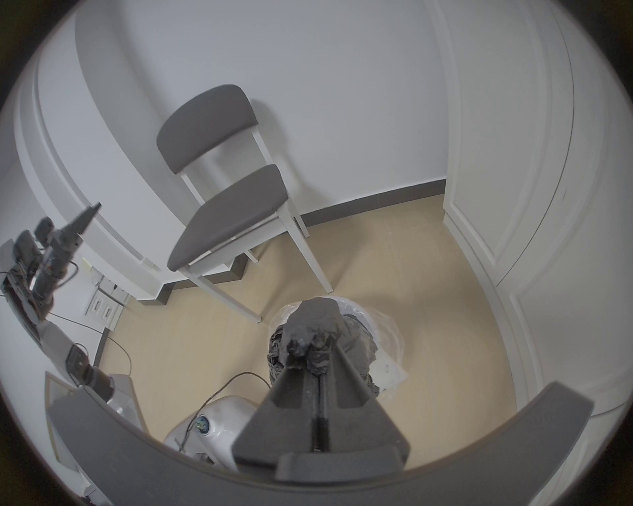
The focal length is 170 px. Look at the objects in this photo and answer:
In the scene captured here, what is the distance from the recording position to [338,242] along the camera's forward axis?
830 mm

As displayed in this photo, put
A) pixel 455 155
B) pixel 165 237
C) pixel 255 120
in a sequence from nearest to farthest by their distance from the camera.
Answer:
pixel 455 155, pixel 255 120, pixel 165 237

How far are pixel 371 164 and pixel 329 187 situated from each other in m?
0.225

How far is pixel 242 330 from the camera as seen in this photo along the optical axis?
2.254 ft

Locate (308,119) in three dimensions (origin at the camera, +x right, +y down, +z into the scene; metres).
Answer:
(-0.036, -0.532, 0.569)

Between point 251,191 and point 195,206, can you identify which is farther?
point 195,206

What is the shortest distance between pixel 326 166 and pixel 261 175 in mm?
333

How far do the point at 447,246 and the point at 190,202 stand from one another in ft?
3.761

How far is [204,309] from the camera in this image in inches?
33.71

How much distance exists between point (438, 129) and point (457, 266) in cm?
59.3

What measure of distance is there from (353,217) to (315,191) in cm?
25.1

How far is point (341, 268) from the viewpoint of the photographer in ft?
2.376

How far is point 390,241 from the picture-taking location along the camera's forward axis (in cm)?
72.3

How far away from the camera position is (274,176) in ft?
1.533

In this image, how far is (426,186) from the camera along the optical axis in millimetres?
766

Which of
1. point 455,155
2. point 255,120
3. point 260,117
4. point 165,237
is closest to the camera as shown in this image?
point 455,155

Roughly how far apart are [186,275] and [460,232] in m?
0.959

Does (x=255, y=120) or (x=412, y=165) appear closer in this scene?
(x=255, y=120)

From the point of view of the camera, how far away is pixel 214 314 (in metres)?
0.806

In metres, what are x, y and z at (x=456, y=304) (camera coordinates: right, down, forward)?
(0.466, 0.167, 0.460)

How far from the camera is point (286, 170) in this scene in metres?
0.741

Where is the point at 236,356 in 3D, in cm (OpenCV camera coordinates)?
(-33.7, 43.0, 61.1)
